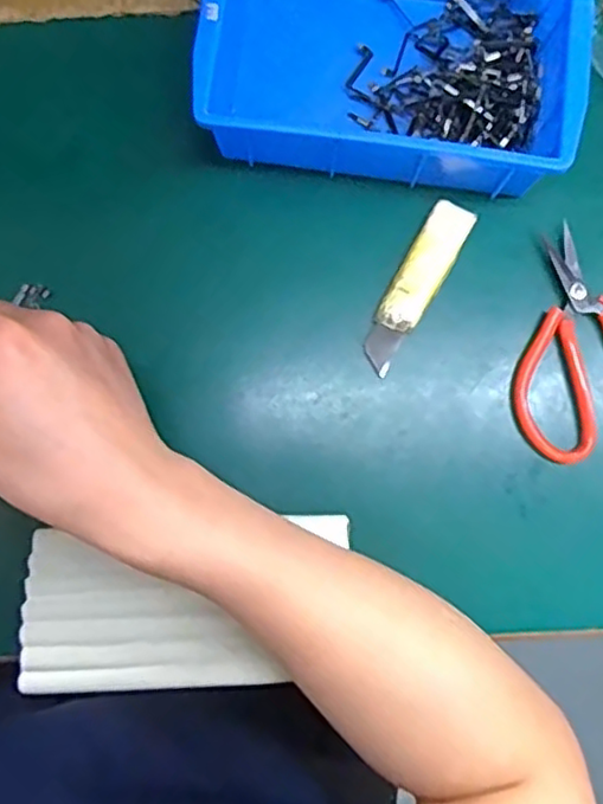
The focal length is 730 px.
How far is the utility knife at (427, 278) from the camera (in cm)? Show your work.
Opposite edges: (459, 206), (371, 365)
Physical span across the line of sight ~ 10.3 cm
Span in pixels = sqrt((459 - 371)**2 + (365 - 206)**2) = 182 px
Distance from the camera = focal length * physical span / span in pixels = 730 * 10.3 / 182 = 41.3 cm
